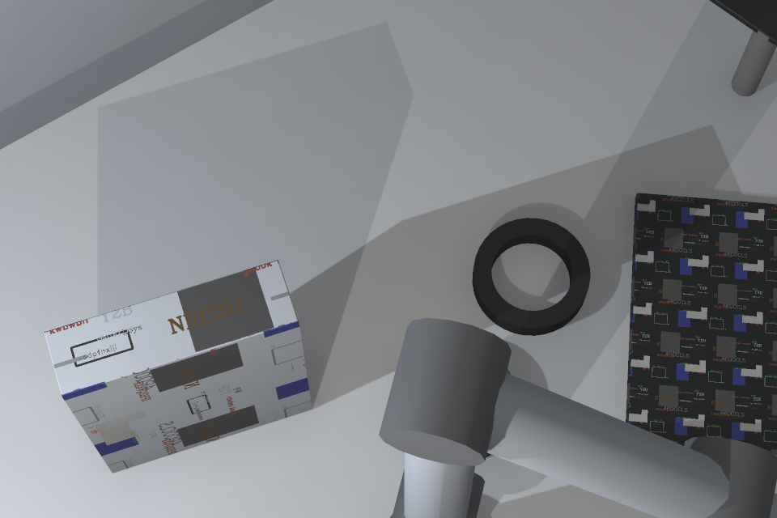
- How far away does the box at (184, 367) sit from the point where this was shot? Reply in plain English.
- The range from the camera to the box at (184, 367) is 4.5 ft.
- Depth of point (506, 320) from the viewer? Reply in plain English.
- Along the camera's viewing axis, point (506, 320) is 5.3 ft out.
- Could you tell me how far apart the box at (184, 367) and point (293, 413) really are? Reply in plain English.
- From the box at (184, 367) to point (293, 413) it is 0.8 ft.
